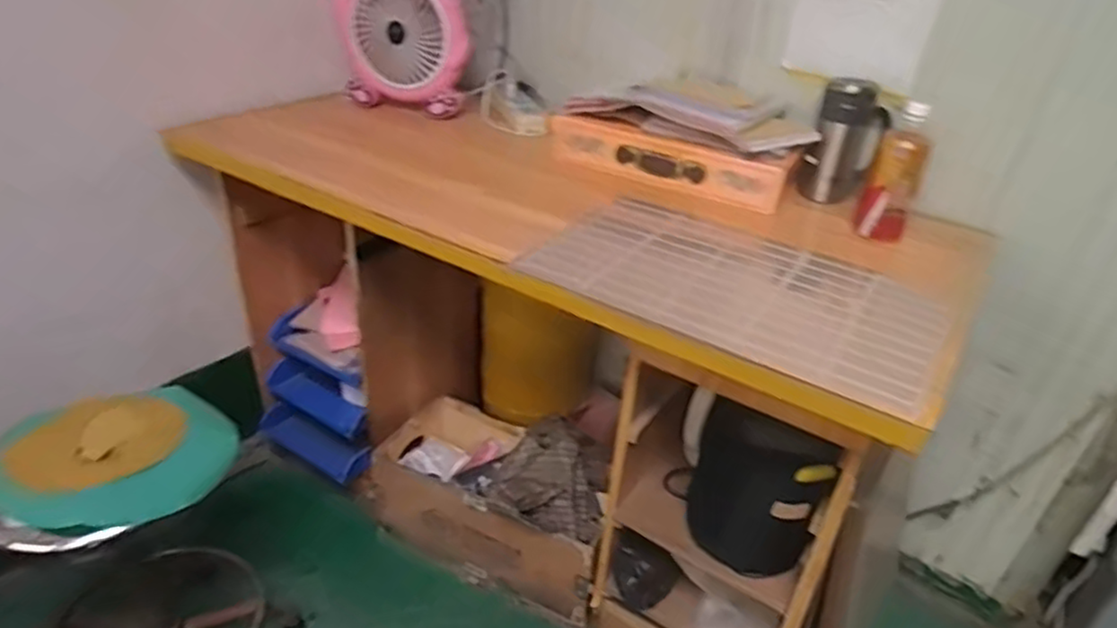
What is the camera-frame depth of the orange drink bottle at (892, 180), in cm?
96.8
